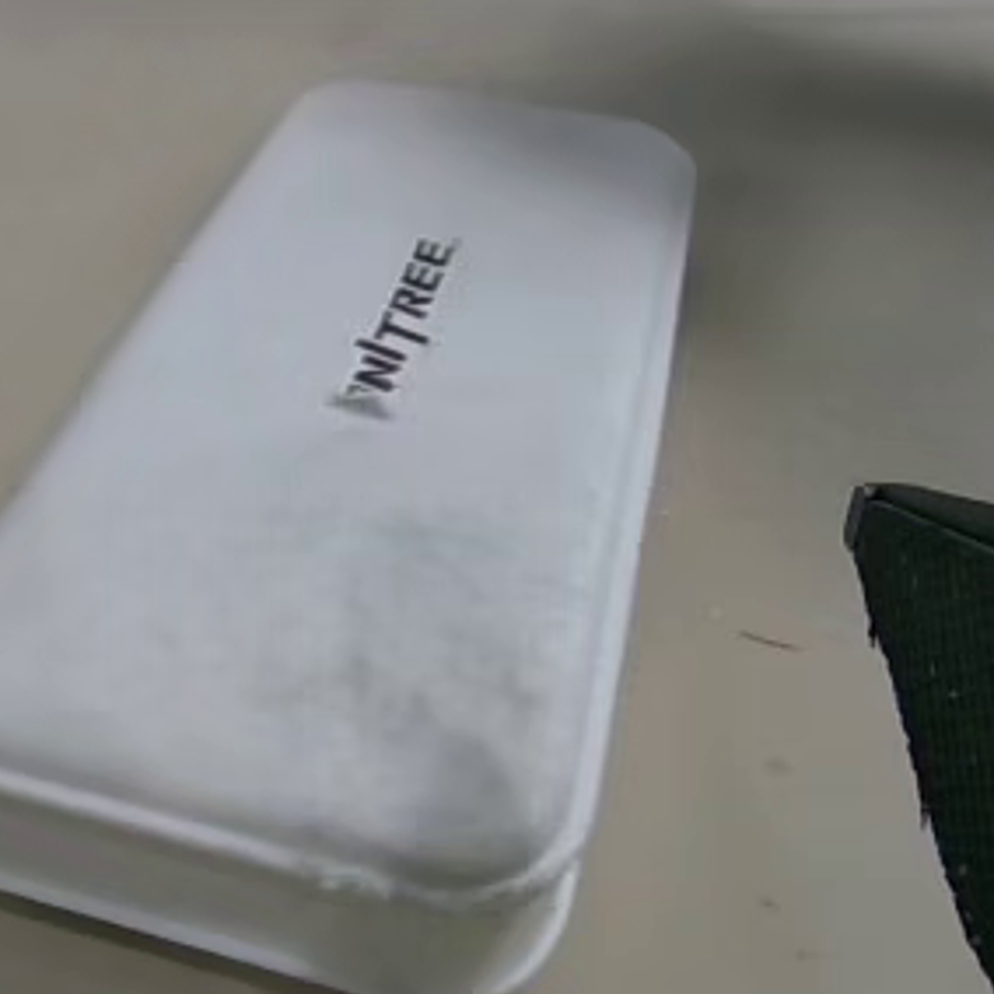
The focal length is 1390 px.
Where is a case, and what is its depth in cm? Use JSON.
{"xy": [341, 467], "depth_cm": 19.4}
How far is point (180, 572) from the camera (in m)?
0.18
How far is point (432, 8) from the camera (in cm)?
38.6
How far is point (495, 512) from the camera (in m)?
0.19
